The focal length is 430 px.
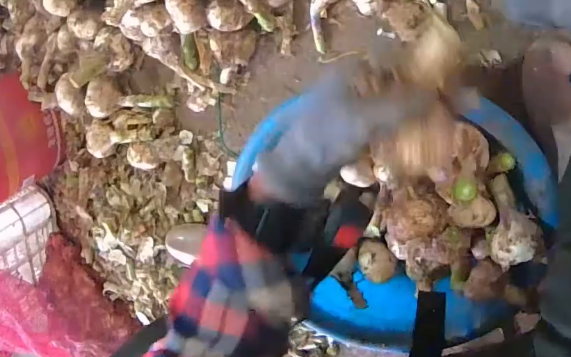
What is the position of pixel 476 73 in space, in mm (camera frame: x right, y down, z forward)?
(223, -120, 456)

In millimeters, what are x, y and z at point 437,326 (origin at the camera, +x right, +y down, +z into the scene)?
(153, 164, 420)

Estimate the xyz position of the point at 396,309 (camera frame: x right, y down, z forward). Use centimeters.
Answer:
(14.8, 18.9, 57.0)

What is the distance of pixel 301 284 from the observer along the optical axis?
323 millimetres

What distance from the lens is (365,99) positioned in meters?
0.243

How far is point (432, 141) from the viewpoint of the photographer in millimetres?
253

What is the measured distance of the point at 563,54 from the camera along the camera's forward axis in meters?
0.385

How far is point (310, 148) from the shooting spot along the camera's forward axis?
266 millimetres

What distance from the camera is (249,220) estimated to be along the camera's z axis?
0.275 m

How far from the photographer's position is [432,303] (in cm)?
42.7

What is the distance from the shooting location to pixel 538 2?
0.921 feet

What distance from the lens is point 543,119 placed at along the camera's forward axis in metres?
0.398
